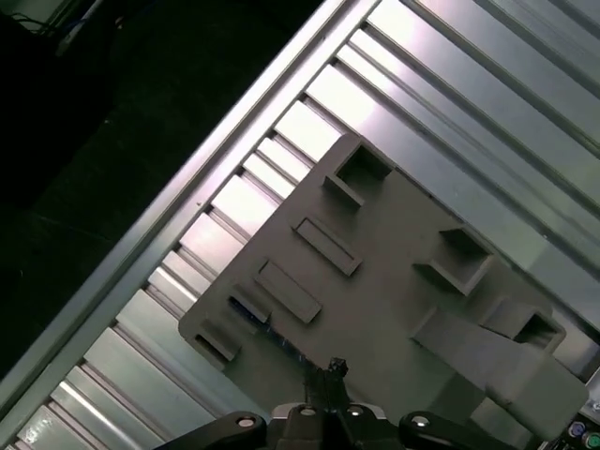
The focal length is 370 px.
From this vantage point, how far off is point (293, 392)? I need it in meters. 0.283
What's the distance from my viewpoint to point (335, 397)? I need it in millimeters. 131
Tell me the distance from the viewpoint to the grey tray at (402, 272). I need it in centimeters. 28.8
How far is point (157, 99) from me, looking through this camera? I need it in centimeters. 112.7
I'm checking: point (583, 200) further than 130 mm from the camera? yes
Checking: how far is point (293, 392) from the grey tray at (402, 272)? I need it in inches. 4.9
